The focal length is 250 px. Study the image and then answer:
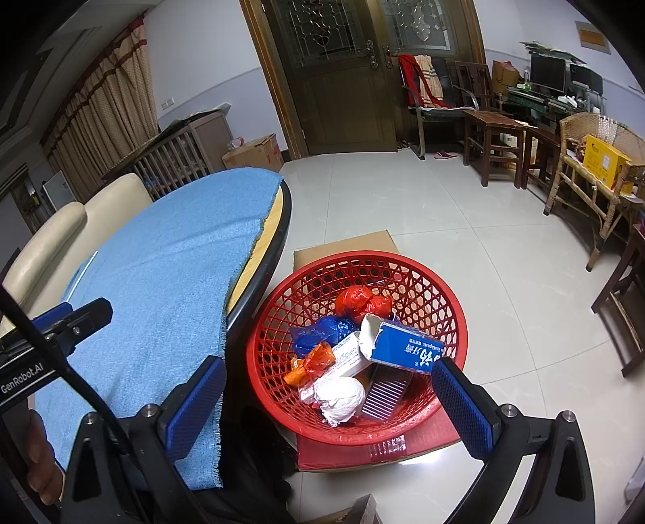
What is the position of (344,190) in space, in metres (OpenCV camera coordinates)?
(0.131, -0.677, 1.695)

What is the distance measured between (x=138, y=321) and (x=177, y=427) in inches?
12.18

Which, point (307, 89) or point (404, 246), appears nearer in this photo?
point (404, 246)

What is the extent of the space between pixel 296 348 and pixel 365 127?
7.775ft

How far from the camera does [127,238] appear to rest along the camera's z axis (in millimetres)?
554

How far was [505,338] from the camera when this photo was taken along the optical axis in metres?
0.72

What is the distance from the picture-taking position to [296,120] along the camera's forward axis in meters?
2.15

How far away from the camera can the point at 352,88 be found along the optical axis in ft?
5.70

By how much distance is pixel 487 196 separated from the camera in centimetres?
130.3

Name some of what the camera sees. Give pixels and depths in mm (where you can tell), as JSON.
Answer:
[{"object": "wicker bench", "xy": [597, 177]}, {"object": "cardboard sheet", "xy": [347, 246]}, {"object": "blue carton", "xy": [407, 347], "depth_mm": 239}, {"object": "red mesh basket", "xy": [452, 323]}, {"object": "white wad", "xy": [339, 399], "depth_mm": 259}]

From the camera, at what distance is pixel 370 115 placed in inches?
75.33

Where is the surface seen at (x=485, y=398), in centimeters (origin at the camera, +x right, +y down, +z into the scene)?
(5.7, 4.1, 6.9)

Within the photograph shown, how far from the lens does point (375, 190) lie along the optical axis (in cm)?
160.8

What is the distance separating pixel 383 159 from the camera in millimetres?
1991

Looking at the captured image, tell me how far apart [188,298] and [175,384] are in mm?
118

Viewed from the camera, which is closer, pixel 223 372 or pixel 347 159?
pixel 223 372

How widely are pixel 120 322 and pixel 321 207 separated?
1.46 meters

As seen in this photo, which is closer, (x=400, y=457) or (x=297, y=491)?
(x=400, y=457)
